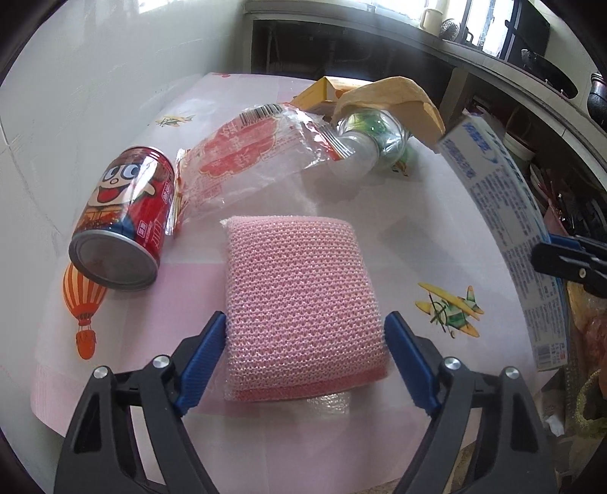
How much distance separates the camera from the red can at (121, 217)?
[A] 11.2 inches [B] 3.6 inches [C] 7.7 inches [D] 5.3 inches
[B] 3.6 inches
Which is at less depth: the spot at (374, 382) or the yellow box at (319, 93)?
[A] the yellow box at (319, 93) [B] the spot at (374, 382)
[B] the spot at (374, 382)
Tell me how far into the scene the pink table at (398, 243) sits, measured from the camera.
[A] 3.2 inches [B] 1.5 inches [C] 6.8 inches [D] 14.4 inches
[C] 6.8 inches
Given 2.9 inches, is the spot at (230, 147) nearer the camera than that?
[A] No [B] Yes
[A] No
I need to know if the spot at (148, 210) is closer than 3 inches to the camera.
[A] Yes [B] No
[B] No
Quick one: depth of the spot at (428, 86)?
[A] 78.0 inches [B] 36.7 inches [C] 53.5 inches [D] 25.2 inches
[B] 36.7 inches
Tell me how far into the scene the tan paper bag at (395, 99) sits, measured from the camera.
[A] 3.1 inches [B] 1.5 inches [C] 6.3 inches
[C] 6.3 inches
